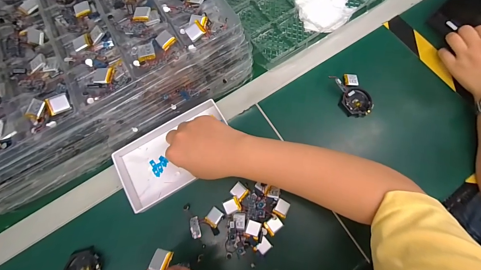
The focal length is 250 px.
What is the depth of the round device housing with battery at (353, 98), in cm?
43.3
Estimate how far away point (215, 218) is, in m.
0.366
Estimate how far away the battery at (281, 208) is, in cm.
37.1
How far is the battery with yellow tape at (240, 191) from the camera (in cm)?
38.3
